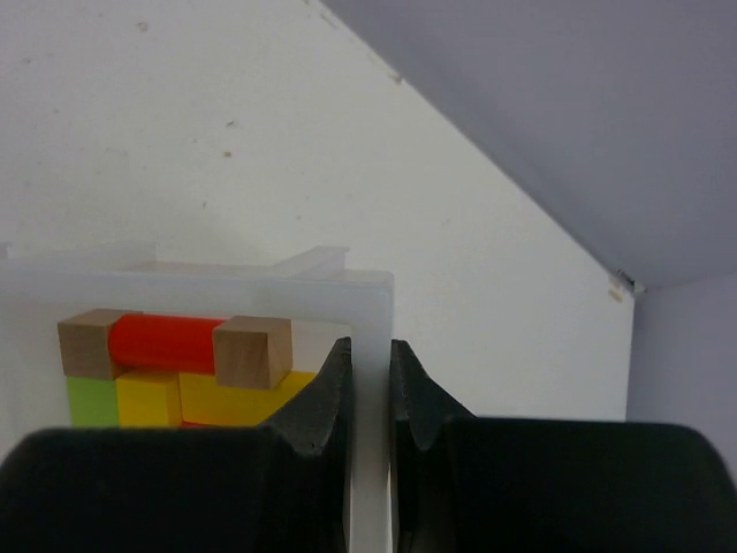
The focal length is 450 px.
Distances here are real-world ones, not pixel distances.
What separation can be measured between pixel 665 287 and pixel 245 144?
596mm

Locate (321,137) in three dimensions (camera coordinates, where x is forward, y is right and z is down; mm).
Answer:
(370, -46, -119)

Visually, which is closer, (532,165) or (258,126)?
(258,126)

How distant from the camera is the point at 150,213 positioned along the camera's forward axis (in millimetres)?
282

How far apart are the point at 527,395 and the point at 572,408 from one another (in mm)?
72

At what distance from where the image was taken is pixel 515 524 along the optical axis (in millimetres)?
30

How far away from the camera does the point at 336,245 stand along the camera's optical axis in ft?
1.16

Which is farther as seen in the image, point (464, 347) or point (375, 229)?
point (464, 347)

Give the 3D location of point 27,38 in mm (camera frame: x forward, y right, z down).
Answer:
(269, -210, -147)

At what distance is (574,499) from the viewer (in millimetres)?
31

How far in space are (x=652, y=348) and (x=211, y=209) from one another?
599 millimetres

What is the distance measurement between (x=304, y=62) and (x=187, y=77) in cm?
10.5

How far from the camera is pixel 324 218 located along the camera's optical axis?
1.159 feet

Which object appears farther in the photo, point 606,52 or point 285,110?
point 606,52

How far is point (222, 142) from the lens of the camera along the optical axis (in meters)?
0.32

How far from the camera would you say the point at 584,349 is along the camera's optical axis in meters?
0.51

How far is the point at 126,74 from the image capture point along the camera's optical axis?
296 millimetres
